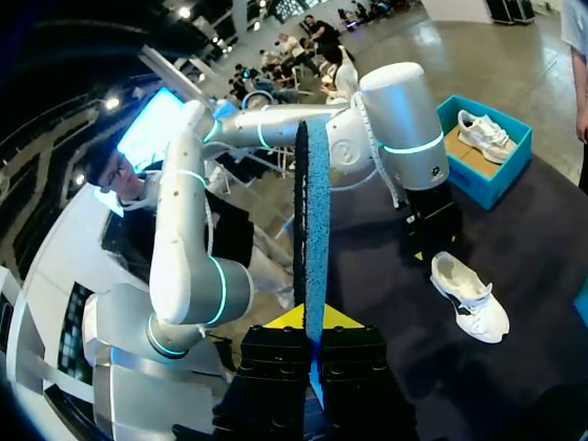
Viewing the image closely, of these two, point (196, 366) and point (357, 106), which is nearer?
point (357, 106)

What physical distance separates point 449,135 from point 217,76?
719.1 centimetres

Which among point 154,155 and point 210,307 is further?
point 154,155

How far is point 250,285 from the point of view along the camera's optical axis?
39.4 centimetres

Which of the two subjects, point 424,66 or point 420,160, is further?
point 424,66

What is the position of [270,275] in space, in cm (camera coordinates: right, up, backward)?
(-12.0, -27.3, -107.2)

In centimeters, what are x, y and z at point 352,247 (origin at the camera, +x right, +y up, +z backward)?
(20.8, -9.6, -76.9)

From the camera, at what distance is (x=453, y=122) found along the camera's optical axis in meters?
0.670

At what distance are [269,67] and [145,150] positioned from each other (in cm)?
418.8

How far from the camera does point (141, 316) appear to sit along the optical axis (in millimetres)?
414

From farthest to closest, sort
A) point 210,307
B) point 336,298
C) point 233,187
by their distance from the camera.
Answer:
point 233,187
point 336,298
point 210,307

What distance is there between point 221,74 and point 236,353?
7.217m

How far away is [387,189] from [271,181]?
2618 mm

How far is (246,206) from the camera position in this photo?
3.397 m

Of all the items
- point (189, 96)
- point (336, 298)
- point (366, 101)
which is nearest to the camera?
point (366, 101)

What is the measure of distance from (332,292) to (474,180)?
58.3 centimetres

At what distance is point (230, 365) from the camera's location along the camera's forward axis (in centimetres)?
183.9

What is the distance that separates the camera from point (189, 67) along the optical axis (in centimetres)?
528.4

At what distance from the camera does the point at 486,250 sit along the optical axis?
0.433m

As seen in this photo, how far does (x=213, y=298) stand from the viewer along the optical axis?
33.2 cm

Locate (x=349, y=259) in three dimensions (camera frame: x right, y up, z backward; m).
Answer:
(0.192, -0.138, -0.749)

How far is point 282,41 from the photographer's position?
15.222ft

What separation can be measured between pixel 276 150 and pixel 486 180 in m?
2.671
